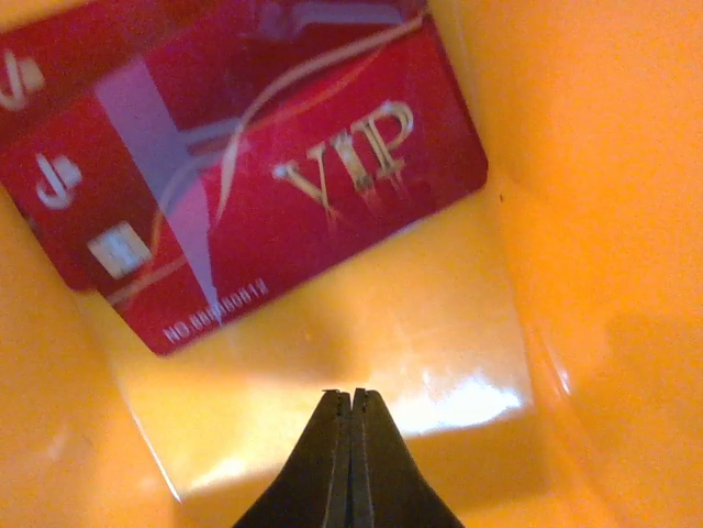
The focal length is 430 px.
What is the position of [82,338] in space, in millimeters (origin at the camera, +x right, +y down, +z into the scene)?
(-64, 19, 104)

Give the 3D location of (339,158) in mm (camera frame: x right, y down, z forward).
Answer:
(-2, -21, 90)

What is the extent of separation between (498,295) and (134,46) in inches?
3.81

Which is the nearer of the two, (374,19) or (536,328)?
(374,19)

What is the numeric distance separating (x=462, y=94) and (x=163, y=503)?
0.13 meters

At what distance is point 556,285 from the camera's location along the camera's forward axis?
0.10 meters

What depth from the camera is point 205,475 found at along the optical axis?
0.407ft

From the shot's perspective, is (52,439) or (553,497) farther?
(553,497)

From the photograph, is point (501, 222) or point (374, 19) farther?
point (501, 222)

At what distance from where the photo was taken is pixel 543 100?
7.9 centimetres

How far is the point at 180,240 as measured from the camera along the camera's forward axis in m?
0.09

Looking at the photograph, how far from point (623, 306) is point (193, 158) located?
88 millimetres

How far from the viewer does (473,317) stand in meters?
0.11

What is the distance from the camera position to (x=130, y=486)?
0.11m

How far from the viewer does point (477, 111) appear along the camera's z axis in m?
0.10

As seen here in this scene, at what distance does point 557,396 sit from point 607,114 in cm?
7.7

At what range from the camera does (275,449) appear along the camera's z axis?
4.71 inches
